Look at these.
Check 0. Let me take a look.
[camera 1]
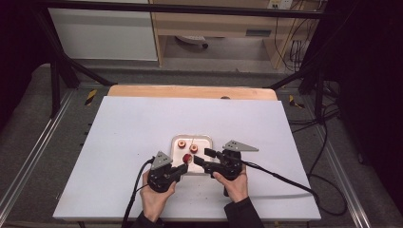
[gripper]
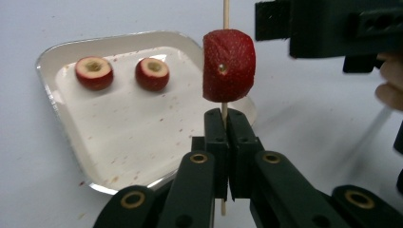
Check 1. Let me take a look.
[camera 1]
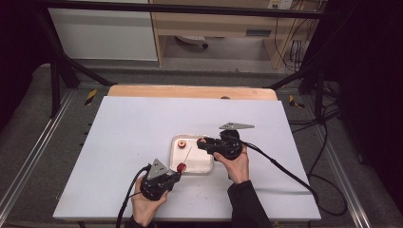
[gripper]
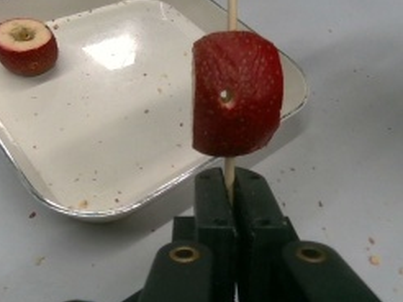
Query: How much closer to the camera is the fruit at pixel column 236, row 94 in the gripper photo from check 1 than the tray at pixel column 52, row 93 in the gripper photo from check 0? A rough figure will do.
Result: 3 inches.
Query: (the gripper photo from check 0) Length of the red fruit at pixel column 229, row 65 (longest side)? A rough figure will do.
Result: ~1 inch.
